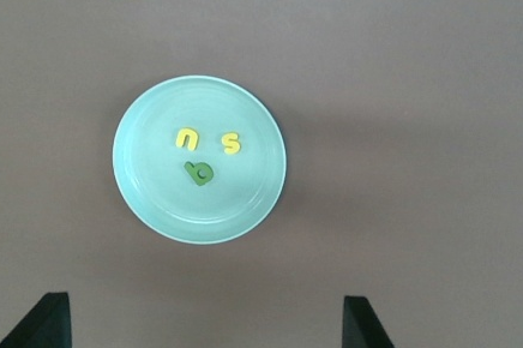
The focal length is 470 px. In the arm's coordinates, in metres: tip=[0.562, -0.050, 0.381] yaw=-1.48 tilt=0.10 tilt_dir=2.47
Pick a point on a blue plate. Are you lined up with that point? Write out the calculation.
Blue plate: pixel (199, 157)
Going straight down, the gripper lands at: (251, 128)
Offset right in the image ~ -0.061 m
Offset up in the image ~ -0.036 m
Image right, in the arm's axes = (cos(yaw), sin(yaw)) = (cos(-1.48), sin(-1.48)) = (0.091, -0.996)
Image up, in the arm's axes = (-sin(yaw), cos(yaw)) = (0.996, 0.091)
Move = offset right * image right + offset up * image up = -0.061 * (0.091, -0.996) + (-0.036) * (0.996, 0.091) = (-0.041, 0.057) m
Target = tip + move = (0.562, -0.050) + (-0.041, 0.057) = (0.521, 0.007) m
Distance to move = sqrt((-0.041)**2 + 0.057**2) = 0.070 m
Lined up (within 0.02 m)? 0.070 >= 0.02, so no
